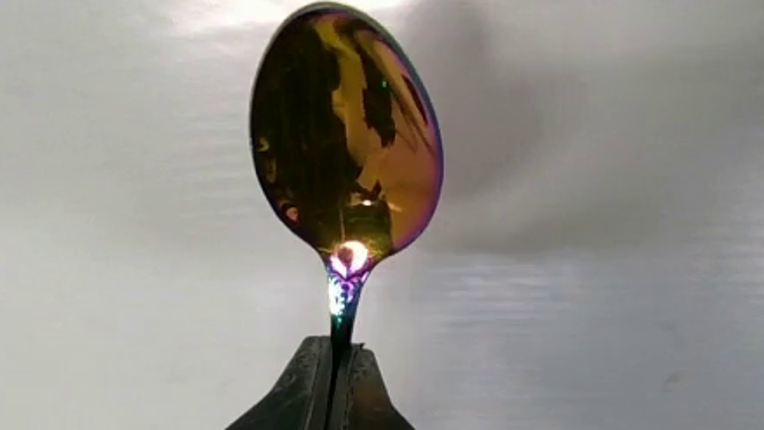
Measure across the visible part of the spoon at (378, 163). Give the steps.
True size ≈ 3.3 cm
Opposite edges: (271, 207), (439, 139)
Size in pixels = sqrt((439 - 271)^2 + (207 - 139)^2) = 181 px
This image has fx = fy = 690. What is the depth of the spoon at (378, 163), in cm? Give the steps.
Depth = focal length * true size / size in pixels = 690 * 3.3 / 181 = 12.6 cm
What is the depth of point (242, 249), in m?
0.18
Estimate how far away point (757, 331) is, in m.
0.16
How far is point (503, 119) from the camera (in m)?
0.15
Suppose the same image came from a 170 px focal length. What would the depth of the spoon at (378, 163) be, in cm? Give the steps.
Depth = focal length * true size / size in pixels = 170 * 3.3 / 181 = 3.1 cm
